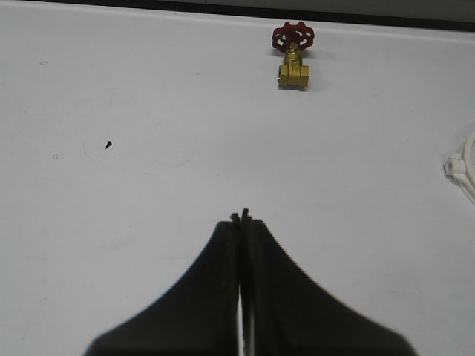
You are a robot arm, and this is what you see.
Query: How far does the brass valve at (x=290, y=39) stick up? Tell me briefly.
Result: Its top is 38 mm up.
